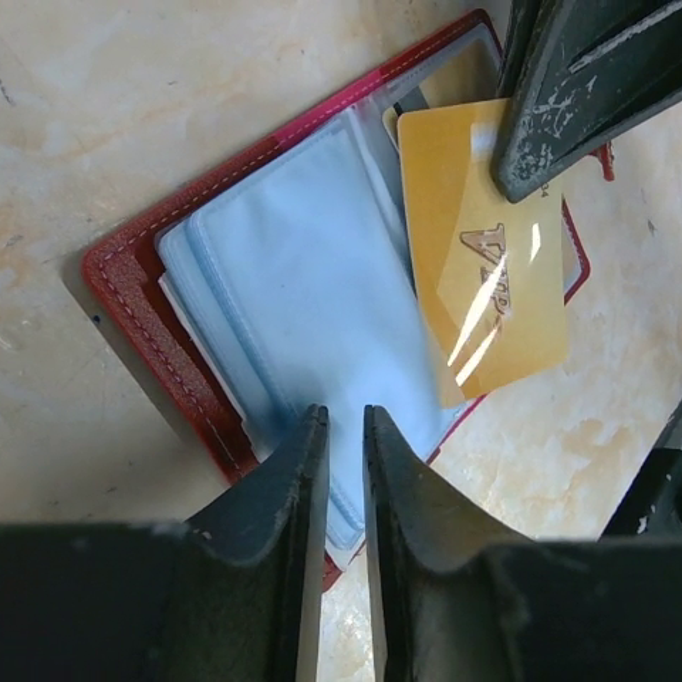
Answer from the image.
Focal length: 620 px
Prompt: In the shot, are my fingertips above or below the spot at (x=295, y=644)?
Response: above

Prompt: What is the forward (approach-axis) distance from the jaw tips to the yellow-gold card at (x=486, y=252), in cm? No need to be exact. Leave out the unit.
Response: 5

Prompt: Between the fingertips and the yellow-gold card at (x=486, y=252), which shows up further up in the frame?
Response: the yellow-gold card at (x=486, y=252)

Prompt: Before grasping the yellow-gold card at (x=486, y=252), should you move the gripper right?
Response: yes

